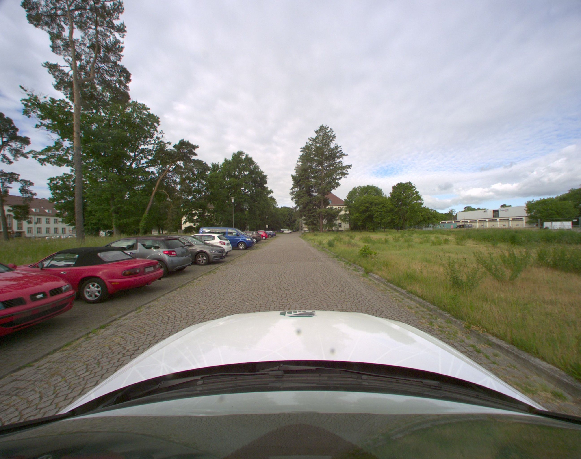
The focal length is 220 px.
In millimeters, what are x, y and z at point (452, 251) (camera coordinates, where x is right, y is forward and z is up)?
(8760, 12053, -1261)

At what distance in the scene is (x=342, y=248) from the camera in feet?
46.8

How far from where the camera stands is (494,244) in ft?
45.0

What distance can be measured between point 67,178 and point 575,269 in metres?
79.0

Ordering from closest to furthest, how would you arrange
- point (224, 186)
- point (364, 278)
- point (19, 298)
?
1. point (19, 298)
2. point (364, 278)
3. point (224, 186)

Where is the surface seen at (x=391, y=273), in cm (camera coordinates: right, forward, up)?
(272, 611, -127)

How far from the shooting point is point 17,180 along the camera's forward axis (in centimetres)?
3632

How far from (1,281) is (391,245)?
17.0 metres

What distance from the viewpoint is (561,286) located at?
16.1 ft

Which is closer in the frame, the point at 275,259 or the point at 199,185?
the point at 275,259

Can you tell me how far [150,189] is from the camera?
1695 inches

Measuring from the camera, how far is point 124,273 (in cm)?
516

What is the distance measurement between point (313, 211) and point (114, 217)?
4266cm

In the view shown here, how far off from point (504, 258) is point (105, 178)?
2036 inches

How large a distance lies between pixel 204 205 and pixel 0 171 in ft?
102

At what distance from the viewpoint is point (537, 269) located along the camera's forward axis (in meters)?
6.44

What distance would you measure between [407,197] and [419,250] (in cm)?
4190

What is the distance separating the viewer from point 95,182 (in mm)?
35670

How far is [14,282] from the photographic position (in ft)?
11.1

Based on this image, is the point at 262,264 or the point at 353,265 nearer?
the point at 353,265

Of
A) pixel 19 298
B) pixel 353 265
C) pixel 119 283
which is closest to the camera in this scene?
pixel 19 298

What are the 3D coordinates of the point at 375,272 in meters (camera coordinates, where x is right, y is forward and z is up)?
(2.71, 7.31, -1.47)

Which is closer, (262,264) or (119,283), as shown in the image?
(119,283)
